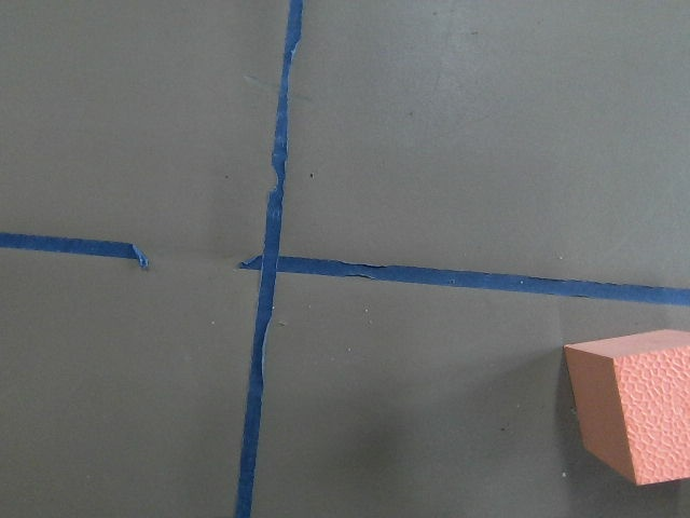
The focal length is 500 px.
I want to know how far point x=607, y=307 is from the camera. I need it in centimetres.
29.6 cm
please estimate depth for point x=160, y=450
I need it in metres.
0.309 m
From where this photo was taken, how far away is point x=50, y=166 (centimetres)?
32.7 cm
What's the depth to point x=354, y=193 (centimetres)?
31.2 cm
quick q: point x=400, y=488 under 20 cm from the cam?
No
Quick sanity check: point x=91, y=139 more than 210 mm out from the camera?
Yes
